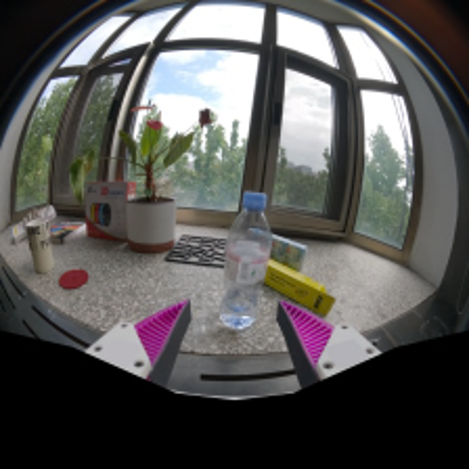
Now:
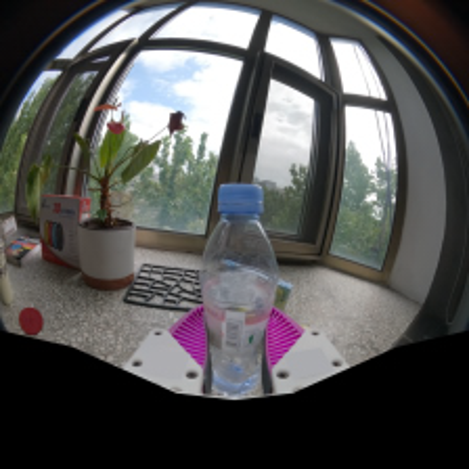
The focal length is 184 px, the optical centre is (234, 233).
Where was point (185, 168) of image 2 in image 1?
[219, 155]
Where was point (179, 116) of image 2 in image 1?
[207, 112]
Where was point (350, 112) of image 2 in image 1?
[366, 96]
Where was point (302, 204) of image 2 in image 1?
[326, 183]
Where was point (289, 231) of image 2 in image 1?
[315, 209]
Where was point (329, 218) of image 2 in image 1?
[352, 197]
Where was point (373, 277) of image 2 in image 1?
[394, 256]
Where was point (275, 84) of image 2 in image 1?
[292, 74]
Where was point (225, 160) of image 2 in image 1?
[252, 147]
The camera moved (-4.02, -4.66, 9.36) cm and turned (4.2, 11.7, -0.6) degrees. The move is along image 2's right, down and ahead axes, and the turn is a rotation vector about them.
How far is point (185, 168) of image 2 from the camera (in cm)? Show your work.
Same point in image 1: (219, 155)
Lens distortion: too large to triangulate
Depth by eye ≈ 73.8 cm
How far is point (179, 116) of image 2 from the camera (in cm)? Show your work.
Same point in image 1: (207, 112)
Lens distortion: too large to triangulate
Depth by eye ≈ 37.3 cm
